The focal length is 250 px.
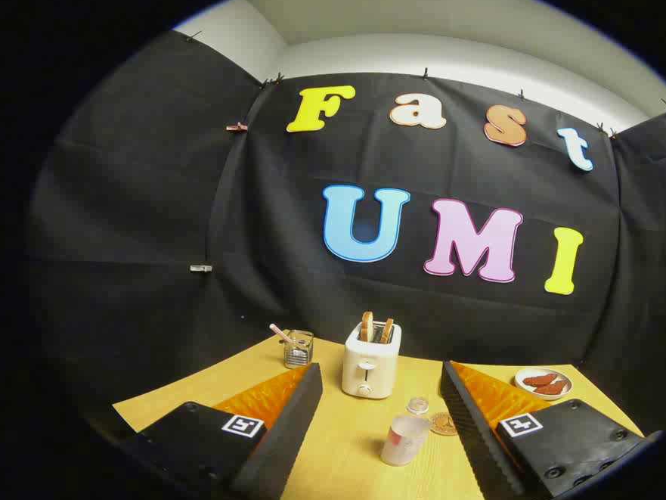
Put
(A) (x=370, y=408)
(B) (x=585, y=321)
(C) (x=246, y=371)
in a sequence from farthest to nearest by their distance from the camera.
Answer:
(B) (x=585, y=321)
(C) (x=246, y=371)
(A) (x=370, y=408)

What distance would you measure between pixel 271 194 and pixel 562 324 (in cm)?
135.5

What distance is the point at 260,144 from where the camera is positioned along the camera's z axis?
101.2cm

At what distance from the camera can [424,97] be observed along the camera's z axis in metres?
0.883

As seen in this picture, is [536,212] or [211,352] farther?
[211,352]

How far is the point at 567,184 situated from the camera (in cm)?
68.0

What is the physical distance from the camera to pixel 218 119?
35.77 inches

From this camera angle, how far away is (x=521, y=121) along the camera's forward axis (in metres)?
0.756

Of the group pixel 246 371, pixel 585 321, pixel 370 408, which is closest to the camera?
pixel 370 408

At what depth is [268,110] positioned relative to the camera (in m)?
1.057

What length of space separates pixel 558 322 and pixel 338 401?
3.024 ft

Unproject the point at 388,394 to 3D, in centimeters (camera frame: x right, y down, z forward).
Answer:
(11.1, 38.2, 47.0)

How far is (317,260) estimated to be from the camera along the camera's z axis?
0.902 meters

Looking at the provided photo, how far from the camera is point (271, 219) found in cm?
94.6

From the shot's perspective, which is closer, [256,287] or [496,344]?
[496,344]

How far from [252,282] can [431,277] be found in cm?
69.0

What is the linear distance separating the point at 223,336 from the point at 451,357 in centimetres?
96.5

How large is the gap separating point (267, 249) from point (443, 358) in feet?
2.684

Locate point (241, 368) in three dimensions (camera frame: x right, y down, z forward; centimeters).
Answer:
(-26.3, 34.8, 56.0)

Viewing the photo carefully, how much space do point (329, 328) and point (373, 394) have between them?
41.7 cm

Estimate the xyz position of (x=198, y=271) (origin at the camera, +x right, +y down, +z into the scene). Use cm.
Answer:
(-56.9, 8.8, 92.3)

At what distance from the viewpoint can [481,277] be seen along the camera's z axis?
0.751 metres

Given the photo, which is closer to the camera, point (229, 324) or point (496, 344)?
point (496, 344)
